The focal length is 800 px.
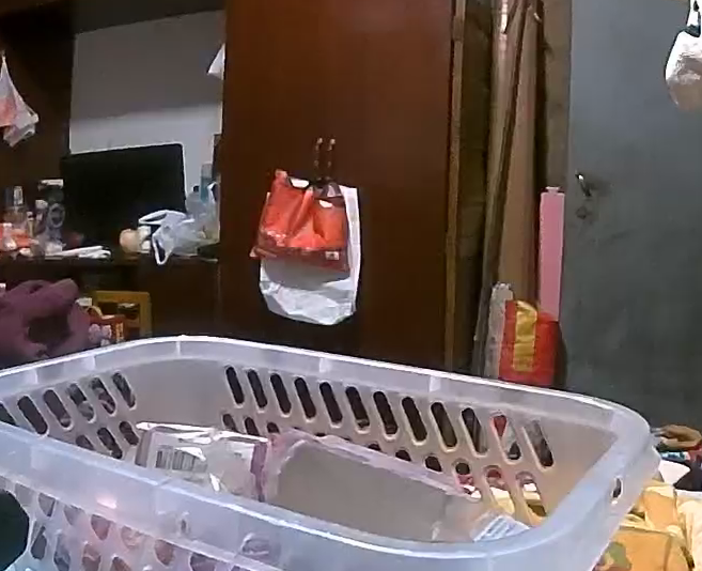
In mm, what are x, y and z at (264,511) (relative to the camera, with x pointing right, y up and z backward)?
(-24, -61, -211)

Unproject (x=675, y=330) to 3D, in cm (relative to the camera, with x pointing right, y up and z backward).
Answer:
(106.7, -13.2, -248.2)

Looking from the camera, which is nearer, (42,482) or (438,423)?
(42,482)

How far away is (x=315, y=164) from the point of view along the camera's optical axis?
8.290 feet

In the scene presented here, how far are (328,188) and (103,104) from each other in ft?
4.717

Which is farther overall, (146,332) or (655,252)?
(146,332)

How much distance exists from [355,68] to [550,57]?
71.1 centimetres

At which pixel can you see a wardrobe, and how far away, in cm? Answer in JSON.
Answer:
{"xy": [339, 77], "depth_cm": 247.5}

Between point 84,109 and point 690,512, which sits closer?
point 690,512

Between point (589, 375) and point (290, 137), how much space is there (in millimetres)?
1267

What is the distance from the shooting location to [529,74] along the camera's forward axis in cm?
265.6

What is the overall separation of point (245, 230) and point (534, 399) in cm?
233.3

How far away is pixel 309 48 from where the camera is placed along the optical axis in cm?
250.2

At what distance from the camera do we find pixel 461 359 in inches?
99.07

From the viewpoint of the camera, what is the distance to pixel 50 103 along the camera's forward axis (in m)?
3.358

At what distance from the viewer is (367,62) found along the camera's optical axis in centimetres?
243.8

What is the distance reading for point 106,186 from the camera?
10.306 feet

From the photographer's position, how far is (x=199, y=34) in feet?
10.284
